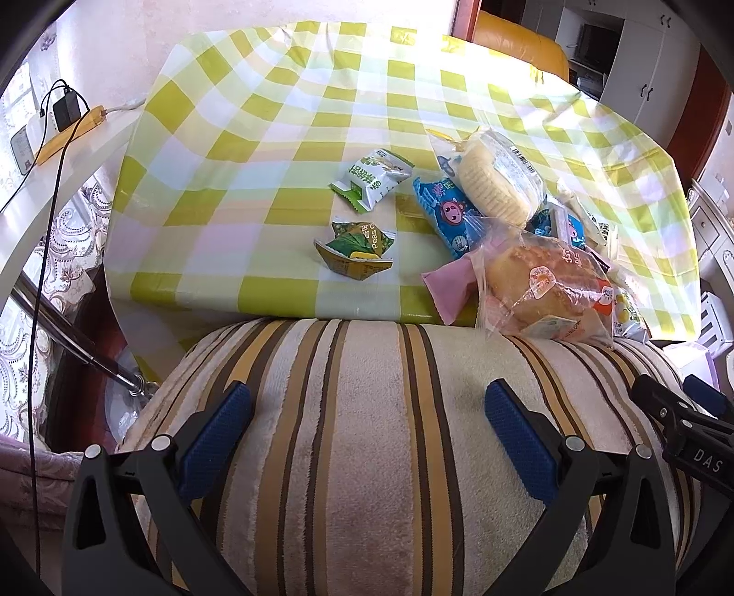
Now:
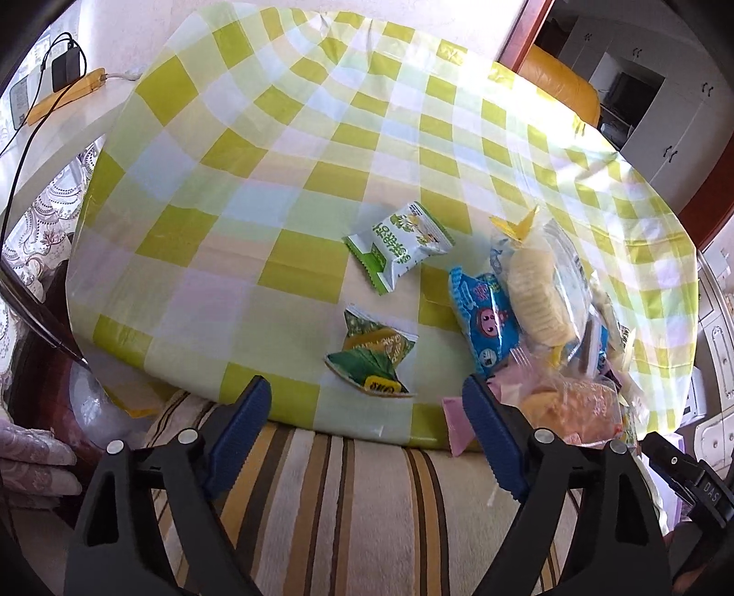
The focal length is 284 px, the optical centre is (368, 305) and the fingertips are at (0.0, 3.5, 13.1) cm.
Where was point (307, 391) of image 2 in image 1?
[308, 283]
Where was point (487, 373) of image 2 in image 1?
[460, 254]
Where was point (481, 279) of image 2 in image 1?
[439, 183]
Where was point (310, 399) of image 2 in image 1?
[311, 289]
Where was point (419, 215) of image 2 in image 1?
[385, 156]
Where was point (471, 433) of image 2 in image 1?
[456, 301]
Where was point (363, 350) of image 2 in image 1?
[346, 235]
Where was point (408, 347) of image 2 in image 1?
[387, 241]
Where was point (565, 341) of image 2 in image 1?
[522, 214]
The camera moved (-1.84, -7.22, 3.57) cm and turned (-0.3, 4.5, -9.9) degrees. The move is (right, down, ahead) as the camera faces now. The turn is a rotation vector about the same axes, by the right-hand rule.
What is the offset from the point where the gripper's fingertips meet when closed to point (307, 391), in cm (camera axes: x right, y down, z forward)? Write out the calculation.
Match in image 1: (308, 283)
Lens distortion: small
Without the rotation = (308, 283) rotated by (0.3, -4.5, 9.9) degrees = (289, 269)
Parallax in y = 269 - 391 = -122 px
Pixels from centre = 269 - 305 = -36 px
Depth = (focal length × move down - pixels from centre × move ahead) / parallax = (284 × (-7.22) - (-36) × 3.57) / (-122) = (-2050.48 - (-128.52)) / (-122) = -1921.96 / (-122) = 15.8 cm
Right of the camera ≈ -3.5 cm
Down from the camera ≈ 5.0 cm
From the fingertips = (right, down, depth) - fingertips = (-3.5, 5.0, 15.8) - (0.0, 3.5, 13.1) = (-3.5, 1.5, 2.7) cm
Between the fingers? no
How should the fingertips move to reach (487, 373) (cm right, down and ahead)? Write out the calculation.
Match in image 1: (460, 254)
Lens distortion: small
Without the rotation = (460, 254) rotated by (0.3, -4.5, 9.9) degrees = (443, 268)
Parallax in y = 268 - 373 = -105 px
Pixels from centre = 268 - 305 = -37 px
Depth = (focal length × move down - pixels from centre × move ahead) / parallax = (284 × (-7.22) - (-37) × 3.57) / (-105) = (-2050.48 - (-132.09)) / (-105) = -1918.39 / (-105) = 18.3 cm
Right of the camera ≈ 8.4 cm
Down from the camera ≈ 4.8 cm
From the fingertips = (right, down, depth) - fingertips = (8.4, 4.8, 18.3) - (0.0, 3.5, 13.1) = (8.4, 1.3, 5.2) cm
Between the fingers? no
